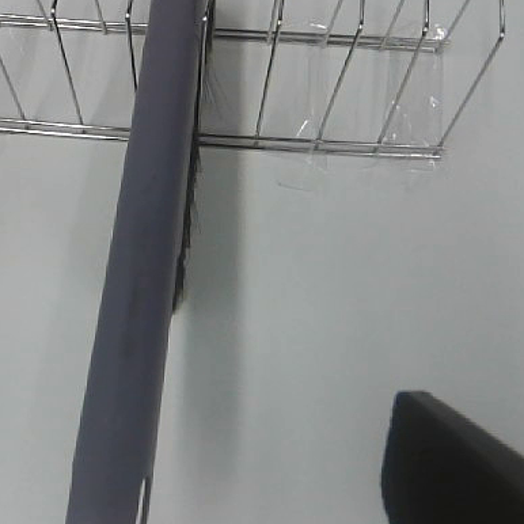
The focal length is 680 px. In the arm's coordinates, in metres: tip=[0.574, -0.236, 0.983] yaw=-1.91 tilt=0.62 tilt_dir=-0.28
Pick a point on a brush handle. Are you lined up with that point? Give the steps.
Brush handle: at (116, 443)
Going straight down, the gripper lands at: (183, 442)
Error right in the picture ≈ -0.022 m
Error up in the picture ≈ 0.000 m
Picture right, in the arm's axes = (cos(yaw), sin(yaw)) = (cos(-1.91), sin(-1.91)) = (-0.333, -0.943)
Picture up, in the arm's axes = (-sin(yaw), cos(yaw)) = (0.943, -0.333)
Move = error right × picture right + error up × picture up = -0.022 × (-0.333, -0.943) + 0.000 × (0.943, -0.333) = (0.007, 0.021) m
New position = tip + move = (0.574, -0.236) + (0.007, 0.021) = (0.581, -0.215) m
Distance to move = √(0.007² + 0.021²) = 0.022 m
Lined up (within 0.02 m)? 0.022 ≥ 0.02, so no
